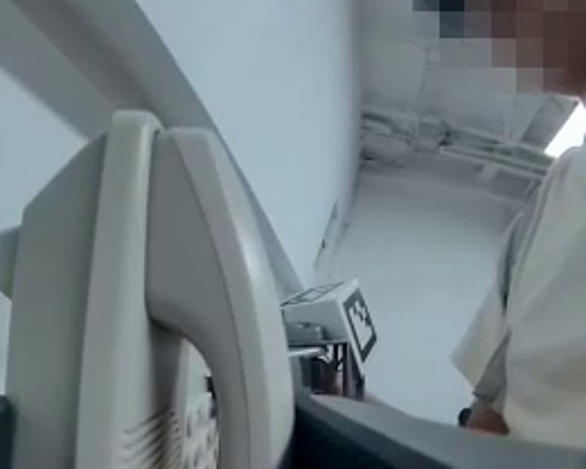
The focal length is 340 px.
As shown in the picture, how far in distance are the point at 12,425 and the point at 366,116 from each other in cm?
311.6

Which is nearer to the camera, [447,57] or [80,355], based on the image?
[80,355]

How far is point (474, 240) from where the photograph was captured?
10.724 ft

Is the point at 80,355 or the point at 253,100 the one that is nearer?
the point at 80,355

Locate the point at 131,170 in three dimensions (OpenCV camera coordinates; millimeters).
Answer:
(-45, -19, 89)

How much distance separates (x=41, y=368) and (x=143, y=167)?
0.068 meters

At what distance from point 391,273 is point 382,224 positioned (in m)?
0.478

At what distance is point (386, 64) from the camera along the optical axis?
7.667 feet

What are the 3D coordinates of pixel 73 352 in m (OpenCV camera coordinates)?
(-0.058, 0.034, 0.077)

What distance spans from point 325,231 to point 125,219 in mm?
2535

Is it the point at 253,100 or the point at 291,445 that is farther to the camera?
the point at 253,100

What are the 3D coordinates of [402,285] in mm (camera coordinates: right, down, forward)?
(989, 446, 3196)

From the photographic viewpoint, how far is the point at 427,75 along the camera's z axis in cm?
233.7

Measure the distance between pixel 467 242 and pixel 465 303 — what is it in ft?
1.806

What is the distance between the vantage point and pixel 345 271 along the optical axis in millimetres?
3285

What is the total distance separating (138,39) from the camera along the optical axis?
1.554 feet

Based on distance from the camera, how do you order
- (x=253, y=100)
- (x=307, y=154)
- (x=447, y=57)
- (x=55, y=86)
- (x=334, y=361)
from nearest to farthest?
(x=334, y=361)
(x=55, y=86)
(x=253, y=100)
(x=307, y=154)
(x=447, y=57)

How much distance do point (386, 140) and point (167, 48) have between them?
2.929 metres

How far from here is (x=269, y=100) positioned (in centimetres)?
93.6

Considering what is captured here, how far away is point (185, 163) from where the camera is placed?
0.308 ft

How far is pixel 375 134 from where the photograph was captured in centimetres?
311.2

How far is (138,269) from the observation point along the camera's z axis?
0.279 ft

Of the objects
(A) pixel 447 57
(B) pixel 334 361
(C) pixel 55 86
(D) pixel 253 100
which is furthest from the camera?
(A) pixel 447 57
